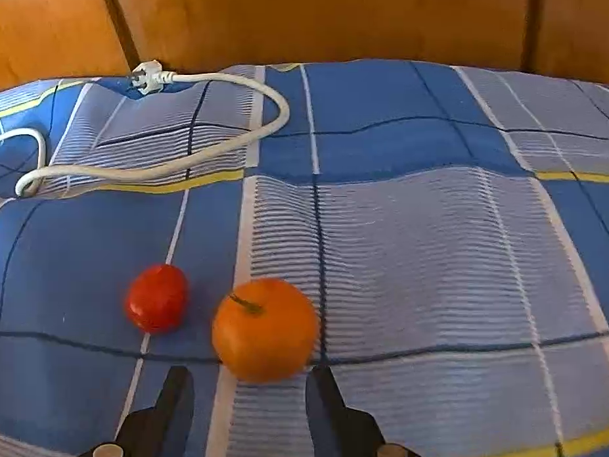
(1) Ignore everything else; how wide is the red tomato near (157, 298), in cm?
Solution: 2.7 cm.
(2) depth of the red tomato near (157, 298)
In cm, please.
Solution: 16.4 cm.
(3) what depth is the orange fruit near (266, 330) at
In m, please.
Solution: 0.135 m.
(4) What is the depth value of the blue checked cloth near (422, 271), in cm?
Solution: 16.7 cm.
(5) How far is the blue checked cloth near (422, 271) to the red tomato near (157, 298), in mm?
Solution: 115 mm.
